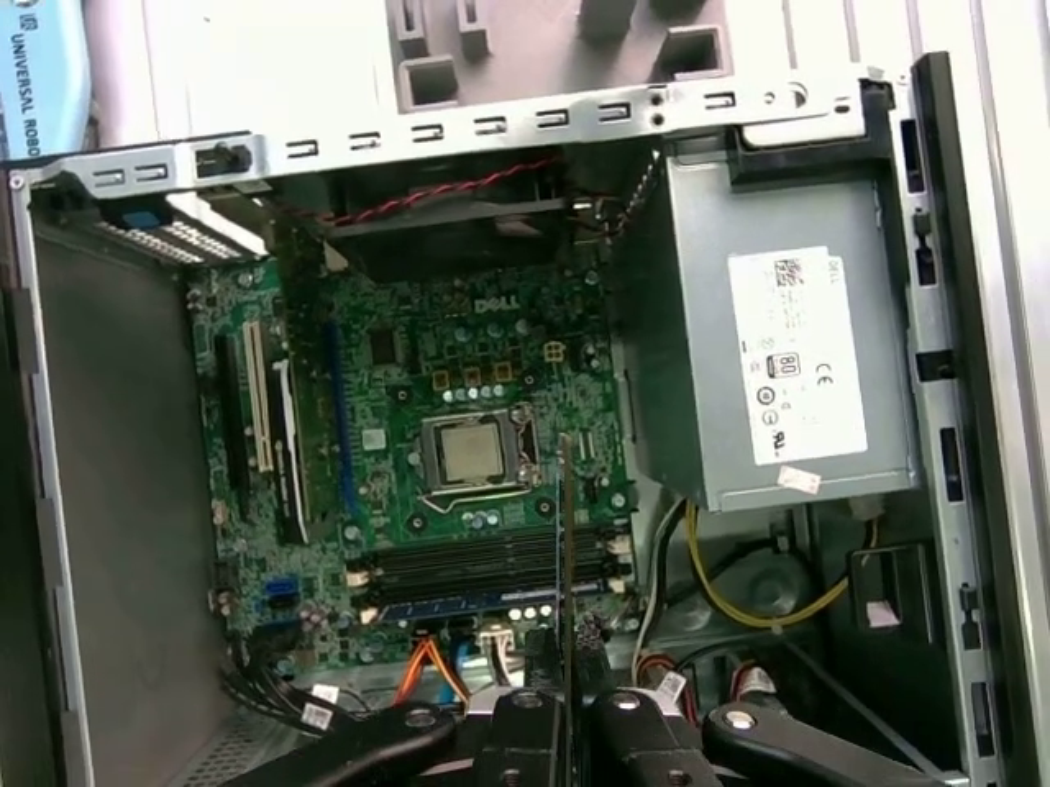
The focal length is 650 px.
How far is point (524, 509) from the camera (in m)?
0.381
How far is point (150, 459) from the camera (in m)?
0.326
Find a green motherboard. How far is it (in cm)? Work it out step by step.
Location: (388, 418)
Edges: (209, 456), (619, 417)
Size in pixels = sqrt((619 - 209)**2 + (456 - 417)**2) = 412 px
Actual size ~ 24.1 cm
Depth = focal length * actual size / size in pixels = 650 * 24.1 / 412 = 38.0 cm
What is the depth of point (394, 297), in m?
0.382
